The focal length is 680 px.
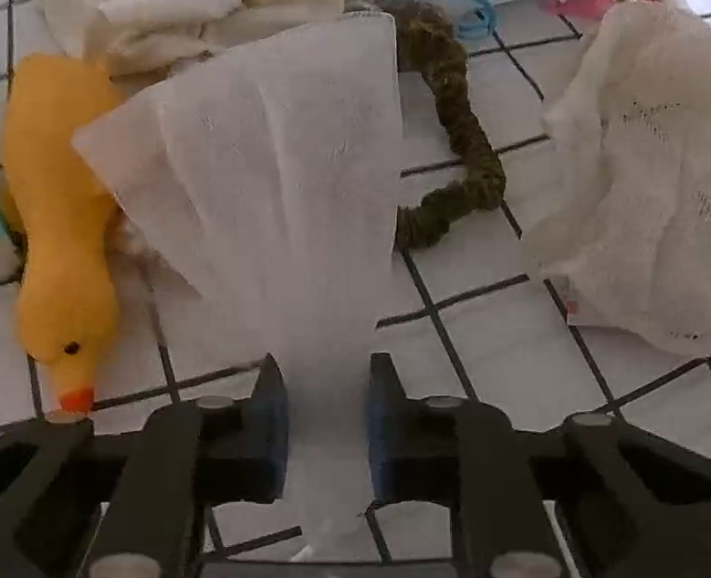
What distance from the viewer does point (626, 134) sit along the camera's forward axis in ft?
0.673

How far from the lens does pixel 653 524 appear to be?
68 mm

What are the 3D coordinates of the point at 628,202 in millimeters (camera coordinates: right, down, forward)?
(82, -24, 192)

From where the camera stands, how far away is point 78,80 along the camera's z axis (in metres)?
0.191

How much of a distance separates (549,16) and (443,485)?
23.9 cm

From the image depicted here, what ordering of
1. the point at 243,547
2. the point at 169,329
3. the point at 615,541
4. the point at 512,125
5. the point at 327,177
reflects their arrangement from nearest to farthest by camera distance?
1. the point at 615,541
2. the point at 327,177
3. the point at 243,547
4. the point at 169,329
5. the point at 512,125

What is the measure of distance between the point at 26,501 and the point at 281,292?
7.5cm

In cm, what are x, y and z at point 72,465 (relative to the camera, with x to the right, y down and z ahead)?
(-3.7, 2.4, 8.3)

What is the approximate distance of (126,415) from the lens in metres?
0.176

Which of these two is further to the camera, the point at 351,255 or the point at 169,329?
the point at 169,329

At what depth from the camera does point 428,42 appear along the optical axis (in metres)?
0.228

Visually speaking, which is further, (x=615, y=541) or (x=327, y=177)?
(x=327, y=177)

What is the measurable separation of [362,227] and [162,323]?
3.32 inches

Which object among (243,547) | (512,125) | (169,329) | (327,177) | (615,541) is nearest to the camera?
(615,541)

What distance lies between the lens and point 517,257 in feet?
0.689

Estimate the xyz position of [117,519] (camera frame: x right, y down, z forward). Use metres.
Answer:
(-0.026, 0.026, 0.070)

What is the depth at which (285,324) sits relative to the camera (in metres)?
0.134

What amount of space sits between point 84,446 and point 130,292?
0.367 ft

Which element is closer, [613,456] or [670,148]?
[613,456]

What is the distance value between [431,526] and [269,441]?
87 mm

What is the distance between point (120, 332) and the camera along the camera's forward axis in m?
0.187

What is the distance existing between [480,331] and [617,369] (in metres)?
0.044

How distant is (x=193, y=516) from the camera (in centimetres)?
7.4
